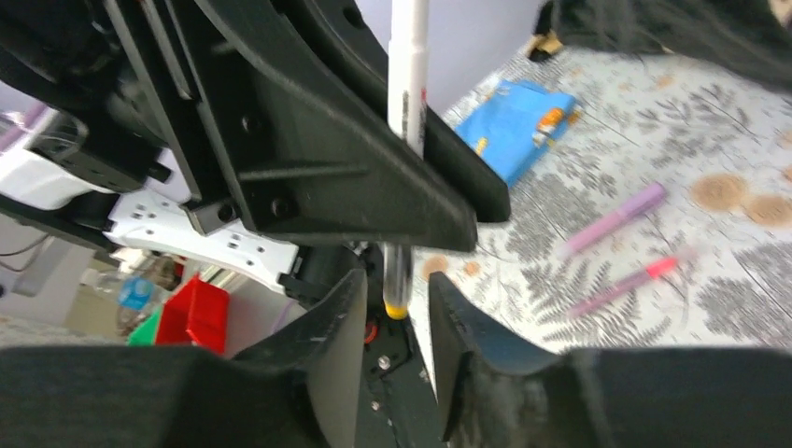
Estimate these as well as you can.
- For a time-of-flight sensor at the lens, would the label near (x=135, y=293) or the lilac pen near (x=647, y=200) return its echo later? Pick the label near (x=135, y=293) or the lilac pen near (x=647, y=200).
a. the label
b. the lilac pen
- a
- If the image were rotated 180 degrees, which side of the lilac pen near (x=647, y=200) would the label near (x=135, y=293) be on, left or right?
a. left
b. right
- b
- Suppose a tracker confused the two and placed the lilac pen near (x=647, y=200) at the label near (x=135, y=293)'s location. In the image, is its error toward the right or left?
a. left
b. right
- a
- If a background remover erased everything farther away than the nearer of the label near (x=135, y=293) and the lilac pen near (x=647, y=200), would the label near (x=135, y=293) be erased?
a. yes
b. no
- a
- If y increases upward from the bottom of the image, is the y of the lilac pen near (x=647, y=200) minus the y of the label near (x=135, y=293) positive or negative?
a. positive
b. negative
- a
